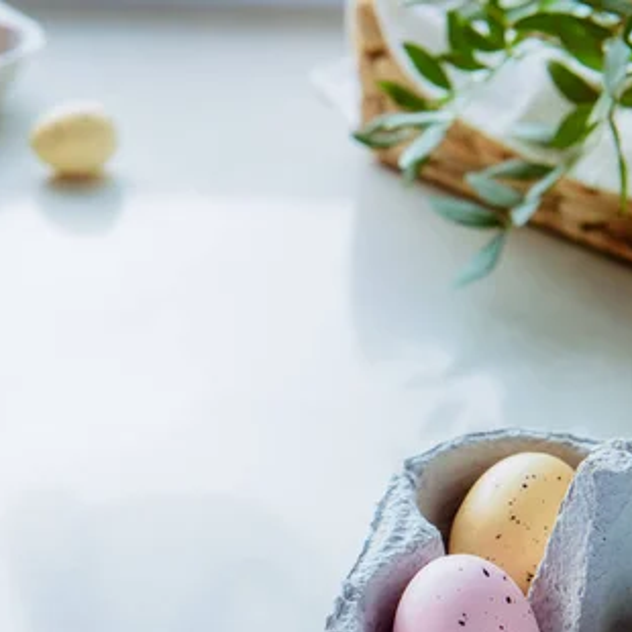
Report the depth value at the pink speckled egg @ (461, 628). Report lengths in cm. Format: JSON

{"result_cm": 53.2}

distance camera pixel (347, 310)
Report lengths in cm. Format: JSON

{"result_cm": 74.9}

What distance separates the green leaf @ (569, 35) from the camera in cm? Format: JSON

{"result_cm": 67.3}

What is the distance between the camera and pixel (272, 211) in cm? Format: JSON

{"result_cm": 82.5}

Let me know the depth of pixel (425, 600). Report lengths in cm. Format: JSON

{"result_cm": 53.9}

